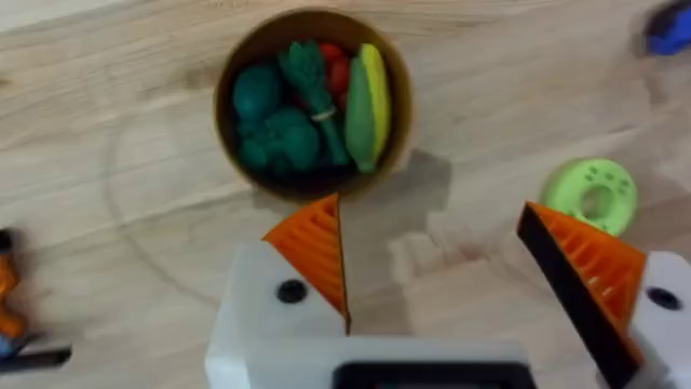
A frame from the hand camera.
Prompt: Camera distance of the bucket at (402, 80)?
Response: 29.5 cm

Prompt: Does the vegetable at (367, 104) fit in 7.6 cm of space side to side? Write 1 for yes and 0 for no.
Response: 1

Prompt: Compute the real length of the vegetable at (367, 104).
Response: 9.6 cm

